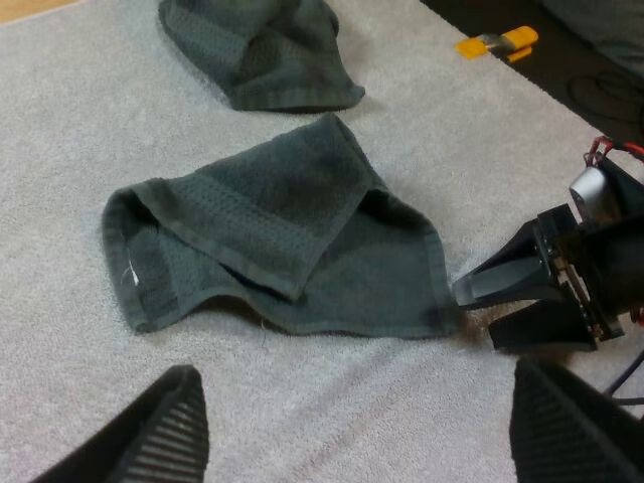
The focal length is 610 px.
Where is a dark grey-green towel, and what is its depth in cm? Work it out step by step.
Location: (289, 226)
Endpoints: (103, 220), (433, 227)
Apparent span = sqrt((433 - 103)**2 + (227 - 220)**2) = 330 px
Real span ~ 27.0 cm
Distance from the camera = focal length * real span / apparent span = 610 * 27.0 / 330 = 49.9 cm
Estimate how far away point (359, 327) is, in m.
0.468
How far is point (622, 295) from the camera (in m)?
0.381
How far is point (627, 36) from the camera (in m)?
1.124
